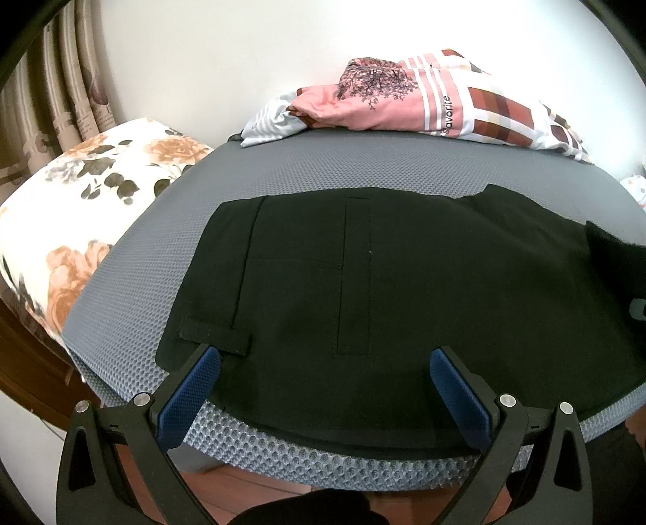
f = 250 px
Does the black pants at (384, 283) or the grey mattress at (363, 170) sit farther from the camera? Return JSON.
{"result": "grey mattress"}

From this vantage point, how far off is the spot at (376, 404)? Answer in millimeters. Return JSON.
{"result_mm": 107}

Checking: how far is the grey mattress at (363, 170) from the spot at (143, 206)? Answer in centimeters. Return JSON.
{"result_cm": 39.6}

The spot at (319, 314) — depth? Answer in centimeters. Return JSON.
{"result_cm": 13.6}

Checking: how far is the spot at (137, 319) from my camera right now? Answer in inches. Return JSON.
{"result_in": 7.3}

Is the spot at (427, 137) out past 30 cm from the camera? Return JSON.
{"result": true}

